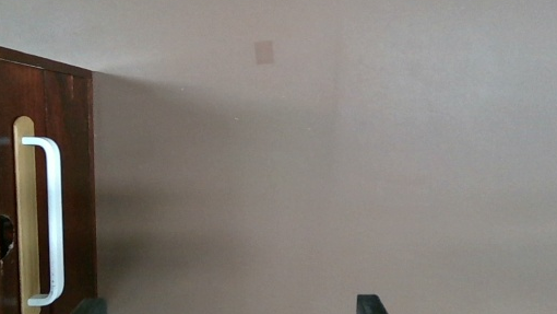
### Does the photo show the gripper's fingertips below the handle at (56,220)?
Yes.

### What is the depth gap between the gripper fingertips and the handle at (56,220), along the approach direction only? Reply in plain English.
Around 9.7 inches forward.

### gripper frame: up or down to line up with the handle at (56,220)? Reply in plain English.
Move down.

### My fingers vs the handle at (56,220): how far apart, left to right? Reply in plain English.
Roughly 7.4 inches left.

